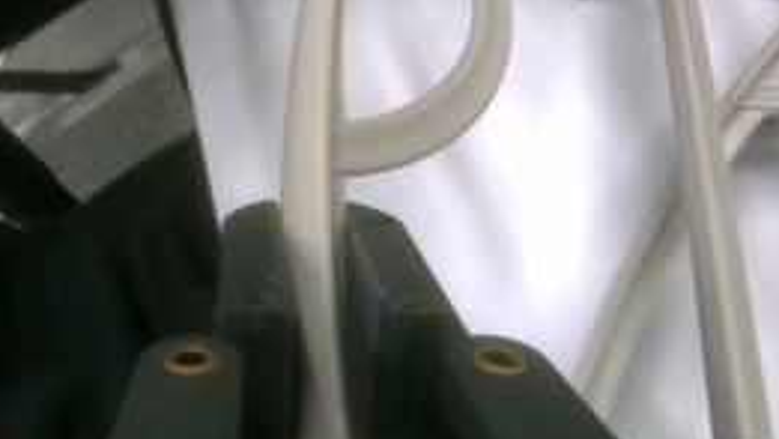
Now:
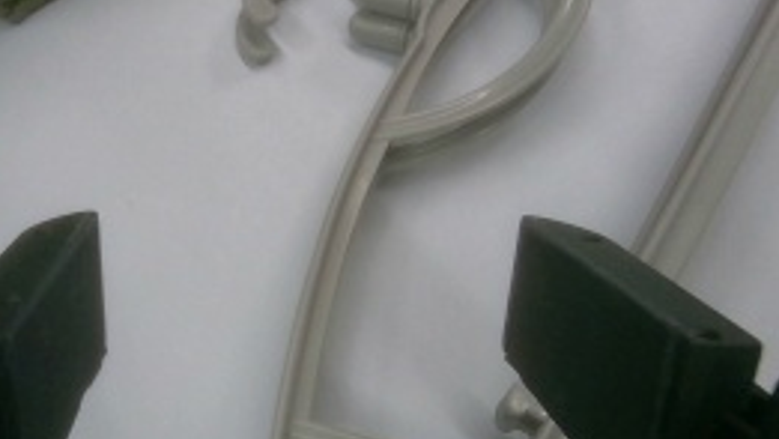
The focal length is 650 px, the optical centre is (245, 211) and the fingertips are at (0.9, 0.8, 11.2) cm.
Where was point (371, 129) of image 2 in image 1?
[744, 92]
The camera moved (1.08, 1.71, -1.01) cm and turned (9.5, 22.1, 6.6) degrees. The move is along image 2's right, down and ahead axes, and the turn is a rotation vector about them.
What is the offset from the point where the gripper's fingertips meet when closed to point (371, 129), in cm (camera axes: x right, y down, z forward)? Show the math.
In image 1: (744, 92)
Lens distortion: small
Without the rotation = (744, 92) rotated by (-9.5, -22.1, -6.6) degrees = (412, 180)
Shift in y = 180 − 129 = 51 px
Pixels from centre = 180 − 211 = -31 px
Depth = (focal length × move down − pixels from centre × move ahead) ÷ shift = (650 × 1.71 − (-31) × (-1.01)) ÷ 51 = (1111.5 − 31.31) ÷ 51 = 1080.19 ÷ 51 = 21.2 cm
Right of the camera = (x − centre x) × depth ÷ focal length = (371 − 245) × 21.2 ÷ 650 = 4.1 cm
Down from the camera = (y − centre y) × depth ÷ focal length = (129 − 211) × 21.2 ÷ 650 = -2.7 cm
Offset = (right, down, depth) − fingertips = (4.1, -2.7, 21.2) − (0.9, 0.8, 11.2) = (3.2, -3.5, 10.0) cm
Is that point where the fingertips would close? no
